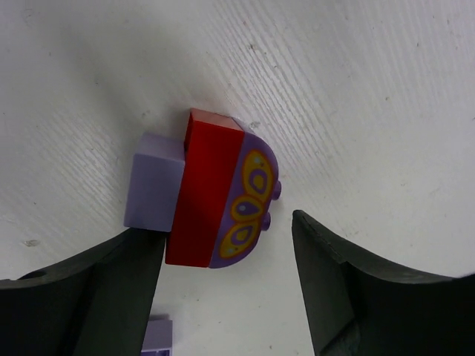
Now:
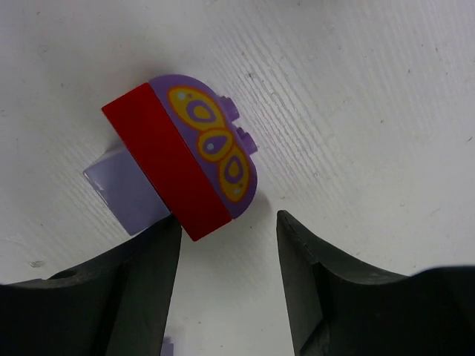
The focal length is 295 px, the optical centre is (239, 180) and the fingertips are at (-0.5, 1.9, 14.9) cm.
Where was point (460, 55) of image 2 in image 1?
[472, 28]
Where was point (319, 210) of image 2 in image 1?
[319, 189]
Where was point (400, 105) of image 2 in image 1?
[406, 81]
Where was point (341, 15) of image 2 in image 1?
out of view
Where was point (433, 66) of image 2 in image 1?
[443, 39]
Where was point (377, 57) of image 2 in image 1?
[385, 29]
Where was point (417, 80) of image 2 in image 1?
[425, 54]
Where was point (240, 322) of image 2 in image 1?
[239, 299]
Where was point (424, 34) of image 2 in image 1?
[437, 5]
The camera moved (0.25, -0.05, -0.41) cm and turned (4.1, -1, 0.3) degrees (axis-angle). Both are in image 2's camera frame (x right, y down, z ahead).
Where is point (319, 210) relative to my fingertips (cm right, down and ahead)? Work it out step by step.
In image 1: (319, 189)
Lens distortion: small
With the camera's turn undone = (319, 189) rotated by (-4.1, 1, -0.3) degrees = (325, 210)
Disparity in x = 325 - 319 = 6 px, too small to triangulate
Depth by eye ~ 16.6 cm
Right of the camera = (x - centre x) * depth / focal length = (319 - 239) * 16.6 / 295 = 4.5 cm
Down from the camera = (y - centre y) * depth / focal length = (210 - 180) * 16.6 / 295 = 1.7 cm
Offset = (right, down, depth) - fingertips = (4.5, 1.7, 16.6) - (-0.5, 1.9, 14.9) = (5.0, -0.2, 1.7) cm
Would the fingertips close on that exact spot? no
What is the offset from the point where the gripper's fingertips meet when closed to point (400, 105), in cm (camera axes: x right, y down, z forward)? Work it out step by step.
In image 1: (406, 81)
Lens distortion: small
With the camera's turn undone = (406, 81) rotated by (-4.1, 1, -0.3) degrees = (409, 102)
Disparity in x = 409 - 400 = 9 px, too small to triangulate
Depth by eye ~ 15.5 cm
Right of the camera ~ 8.6 cm
Down from the camera ~ -4.0 cm
Offset = (right, down, depth) - fingertips = (8.6, -4.0, 15.5) - (-0.5, 1.9, 14.9) = (9.1, -5.9, 0.6) cm
Would the fingertips close on that exact spot? no
